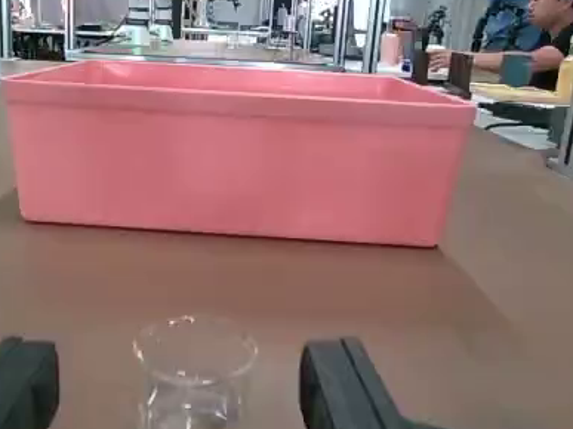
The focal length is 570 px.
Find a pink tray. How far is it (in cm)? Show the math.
Pixel: (123, 144)
Edges: (10, 136), (458, 164)
Apparent size = √((458 − 10)² + (164 − 136)²) = 449 px
True size ≈ 30.0 cm
Distance from the camera = focal length × true size / apparent size = 570 × 30.0 / 449 = 38.1 cm
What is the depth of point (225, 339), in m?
0.199
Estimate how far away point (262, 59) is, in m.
2.439
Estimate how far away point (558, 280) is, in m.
0.361
